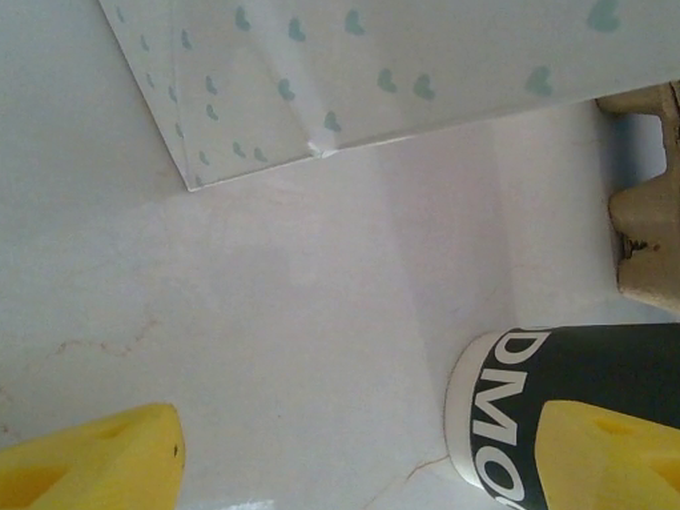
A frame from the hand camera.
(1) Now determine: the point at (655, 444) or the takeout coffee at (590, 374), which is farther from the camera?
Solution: The takeout coffee at (590, 374).
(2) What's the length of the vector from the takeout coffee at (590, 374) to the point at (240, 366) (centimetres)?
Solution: 9.9 centimetres.
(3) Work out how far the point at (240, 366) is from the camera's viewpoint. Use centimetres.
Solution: 13.9 centimetres.
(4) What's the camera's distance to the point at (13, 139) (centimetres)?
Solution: 10.6 centimetres.
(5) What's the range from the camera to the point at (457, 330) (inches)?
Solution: 7.8 inches.
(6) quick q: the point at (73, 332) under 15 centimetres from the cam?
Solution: Yes.
